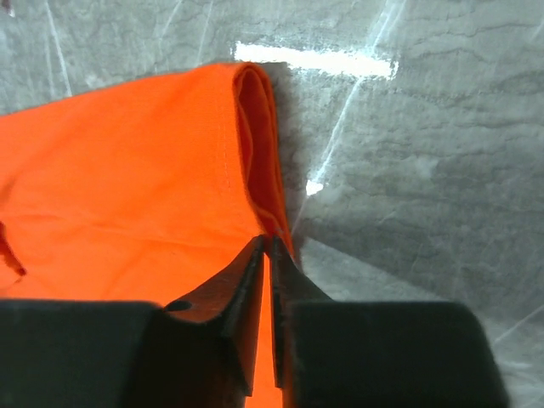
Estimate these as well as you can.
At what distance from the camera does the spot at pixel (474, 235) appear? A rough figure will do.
12 centimetres
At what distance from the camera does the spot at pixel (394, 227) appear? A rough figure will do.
13 centimetres
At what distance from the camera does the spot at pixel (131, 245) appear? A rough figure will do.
23 centimetres
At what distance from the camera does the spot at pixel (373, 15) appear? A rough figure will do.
11 centimetres
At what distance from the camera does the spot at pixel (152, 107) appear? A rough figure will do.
17 centimetres
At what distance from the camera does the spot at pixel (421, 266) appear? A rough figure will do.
13 centimetres
